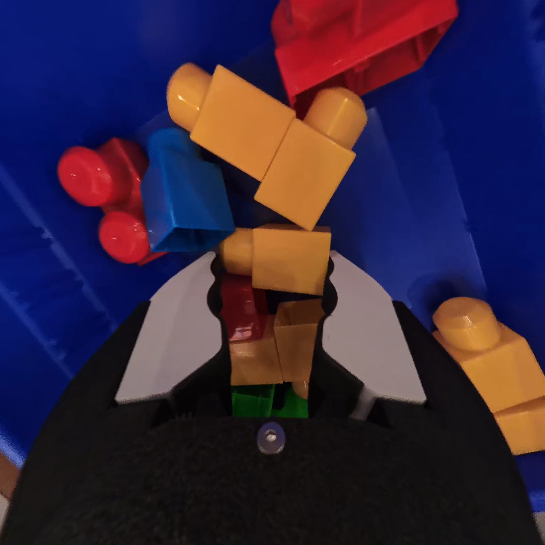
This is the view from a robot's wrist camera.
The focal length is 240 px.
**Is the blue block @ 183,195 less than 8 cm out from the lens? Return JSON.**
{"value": false}

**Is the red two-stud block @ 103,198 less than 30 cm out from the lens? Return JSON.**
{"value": true}

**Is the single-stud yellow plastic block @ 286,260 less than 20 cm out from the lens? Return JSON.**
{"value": true}

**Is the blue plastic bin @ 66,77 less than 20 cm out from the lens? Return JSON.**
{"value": true}

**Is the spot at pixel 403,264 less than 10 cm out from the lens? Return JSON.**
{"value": false}

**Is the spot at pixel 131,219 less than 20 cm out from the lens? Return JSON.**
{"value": true}

